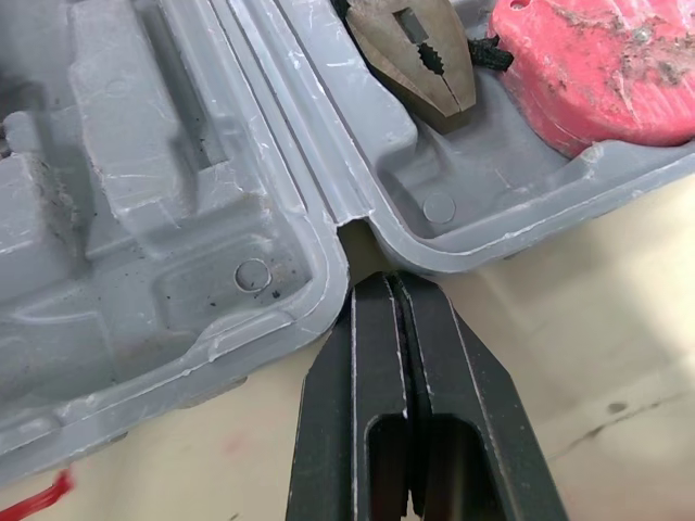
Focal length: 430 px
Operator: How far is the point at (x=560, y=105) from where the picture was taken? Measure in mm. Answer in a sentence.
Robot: It's about 100 mm away.
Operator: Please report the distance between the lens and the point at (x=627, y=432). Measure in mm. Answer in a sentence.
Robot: The camera is 97 mm from the point at (x=627, y=432).
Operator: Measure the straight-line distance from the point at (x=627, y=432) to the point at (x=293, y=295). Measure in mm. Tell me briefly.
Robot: Around 85 mm.
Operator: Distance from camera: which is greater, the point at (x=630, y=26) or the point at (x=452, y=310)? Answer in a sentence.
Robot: The farther one is the point at (x=630, y=26).
